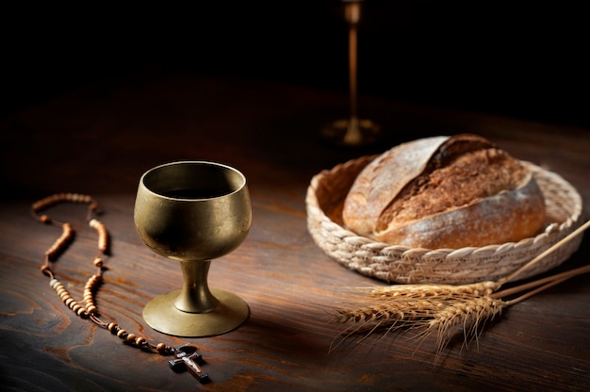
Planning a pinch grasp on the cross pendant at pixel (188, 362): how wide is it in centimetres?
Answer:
2.1 cm.
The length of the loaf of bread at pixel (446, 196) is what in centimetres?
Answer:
18.0 cm.
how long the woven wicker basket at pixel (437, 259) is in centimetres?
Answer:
24.0 cm.
